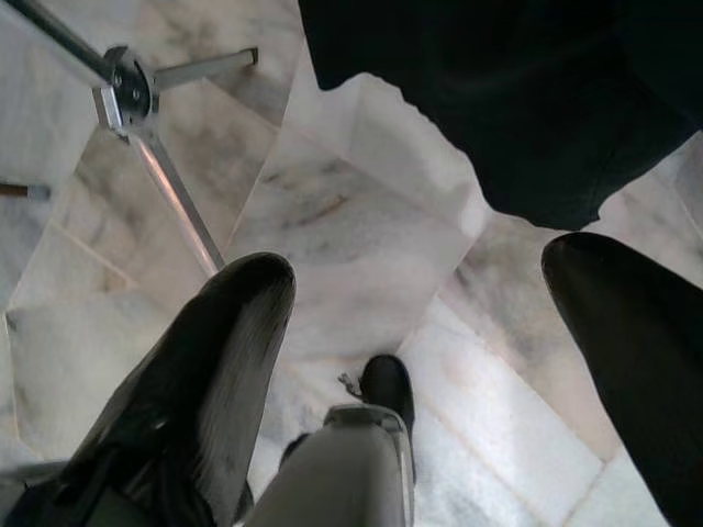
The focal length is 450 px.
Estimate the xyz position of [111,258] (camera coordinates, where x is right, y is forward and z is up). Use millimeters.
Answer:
(-396, 720, 2)

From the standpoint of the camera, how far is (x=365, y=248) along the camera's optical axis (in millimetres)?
663

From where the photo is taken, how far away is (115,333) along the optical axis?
70.8 centimetres

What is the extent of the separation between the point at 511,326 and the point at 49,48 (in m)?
0.596

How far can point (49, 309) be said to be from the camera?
72.8cm

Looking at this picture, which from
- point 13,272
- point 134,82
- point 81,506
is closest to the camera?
point 81,506

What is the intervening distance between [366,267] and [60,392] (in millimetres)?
539

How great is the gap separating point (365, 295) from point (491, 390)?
222 millimetres

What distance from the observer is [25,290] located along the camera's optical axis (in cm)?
73.7

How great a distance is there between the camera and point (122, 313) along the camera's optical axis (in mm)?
710

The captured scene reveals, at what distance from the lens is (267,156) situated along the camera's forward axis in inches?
27.44

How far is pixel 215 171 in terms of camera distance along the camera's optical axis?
70.6 cm

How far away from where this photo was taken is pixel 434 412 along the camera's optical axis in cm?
62.6

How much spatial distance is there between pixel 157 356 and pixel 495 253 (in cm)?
61.9

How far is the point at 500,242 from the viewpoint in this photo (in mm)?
636

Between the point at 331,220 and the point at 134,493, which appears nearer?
the point at 134,493

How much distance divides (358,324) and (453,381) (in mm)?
157

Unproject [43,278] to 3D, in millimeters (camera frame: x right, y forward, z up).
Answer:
(-519, 734, -31)

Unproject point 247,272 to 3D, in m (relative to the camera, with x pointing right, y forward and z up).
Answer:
(-0.020, 0.084, -0.003)

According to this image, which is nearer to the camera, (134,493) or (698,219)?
(134,493)

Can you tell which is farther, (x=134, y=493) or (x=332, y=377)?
(x=332, y=377)

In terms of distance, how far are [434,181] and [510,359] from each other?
278 mm

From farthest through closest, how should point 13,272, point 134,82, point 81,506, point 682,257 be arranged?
1. point 13,272
2. point 682,257
3. point 134,82
4. point 81,506
